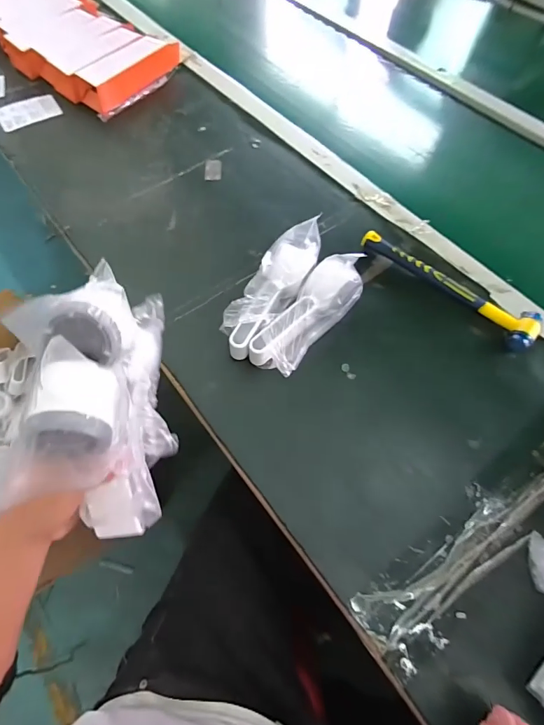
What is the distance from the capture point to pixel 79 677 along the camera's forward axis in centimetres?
94.8

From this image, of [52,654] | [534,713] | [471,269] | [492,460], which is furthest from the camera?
[52,654]

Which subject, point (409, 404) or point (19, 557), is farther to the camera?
point (409, 404)

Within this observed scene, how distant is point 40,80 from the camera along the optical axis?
0.73 metres

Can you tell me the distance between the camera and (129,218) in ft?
1.99

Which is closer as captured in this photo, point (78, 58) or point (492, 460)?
point (492, 460)

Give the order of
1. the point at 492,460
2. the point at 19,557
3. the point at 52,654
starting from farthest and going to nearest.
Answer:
the point at 52,654, the point at 492,460, the point at 19,557

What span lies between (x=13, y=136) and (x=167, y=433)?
66.4 centimetres

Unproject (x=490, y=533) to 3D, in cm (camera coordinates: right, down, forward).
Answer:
(21.5, 16.9, 44.9)

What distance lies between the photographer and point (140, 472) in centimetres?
30.9

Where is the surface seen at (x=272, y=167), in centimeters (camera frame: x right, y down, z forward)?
(-0.5, -32.6, 65.8)

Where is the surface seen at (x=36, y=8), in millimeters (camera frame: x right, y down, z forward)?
(-480, -722, 731)

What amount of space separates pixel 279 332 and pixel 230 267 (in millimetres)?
151

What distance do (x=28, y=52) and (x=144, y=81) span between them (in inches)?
9.02

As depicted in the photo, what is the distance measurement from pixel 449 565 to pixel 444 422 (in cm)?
15.3

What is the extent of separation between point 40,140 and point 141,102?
0.20 meters

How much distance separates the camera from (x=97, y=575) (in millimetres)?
1051

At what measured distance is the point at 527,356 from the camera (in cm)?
53.1

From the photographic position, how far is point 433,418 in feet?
1.69

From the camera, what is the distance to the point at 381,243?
0.58 meters

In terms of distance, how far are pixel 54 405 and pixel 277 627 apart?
0.45 meters

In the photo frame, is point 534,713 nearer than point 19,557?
No

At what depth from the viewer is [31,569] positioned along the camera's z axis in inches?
12.79
